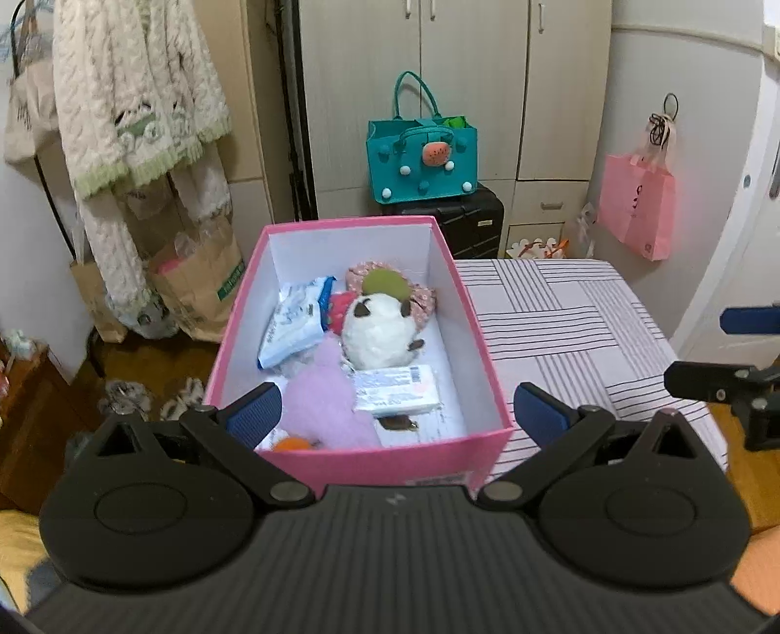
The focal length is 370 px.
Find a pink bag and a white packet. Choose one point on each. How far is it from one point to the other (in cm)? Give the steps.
Pink bag: at (636, 205), depth: about 88.5 cm
White packet: at (394, 389), depth: about 31.5 cm
Difference across the image: about 81.4 cm
Depth difference = 88.5 - 31.5 = 57.0 cm
Distance = sqrt(difference across the image^2 + depth difference^2) = sqrt(81.4^2 + 57.0^2) = 99.4 cm
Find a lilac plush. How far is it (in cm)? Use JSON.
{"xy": [321, 404], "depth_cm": 28.5}
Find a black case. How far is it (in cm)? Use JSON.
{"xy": [463, 225], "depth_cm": 97.9}
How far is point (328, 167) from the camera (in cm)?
102.8
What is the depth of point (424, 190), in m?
0.940
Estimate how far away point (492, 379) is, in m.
0.239
